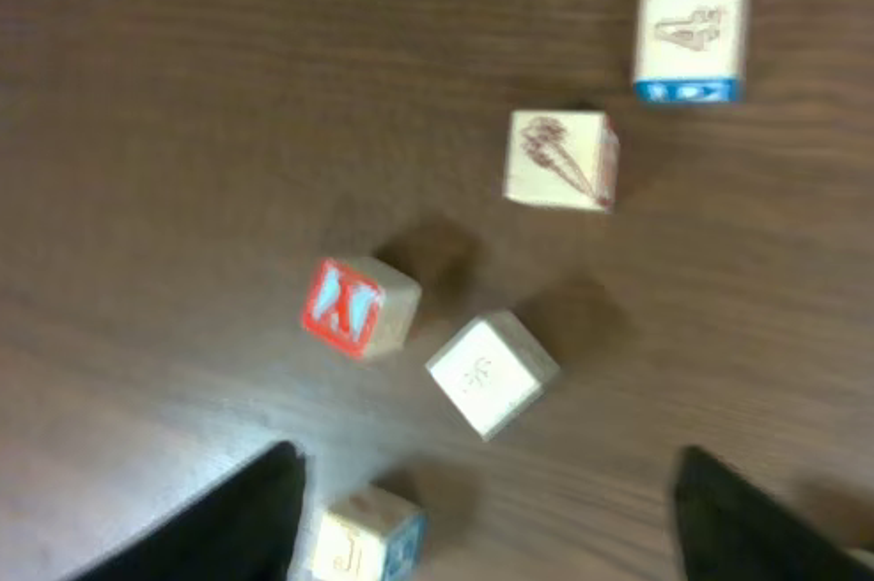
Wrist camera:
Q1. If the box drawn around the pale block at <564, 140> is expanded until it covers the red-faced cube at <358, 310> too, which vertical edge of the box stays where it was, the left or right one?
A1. right

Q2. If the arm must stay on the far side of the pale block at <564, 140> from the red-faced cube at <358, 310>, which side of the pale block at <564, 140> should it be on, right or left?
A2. right

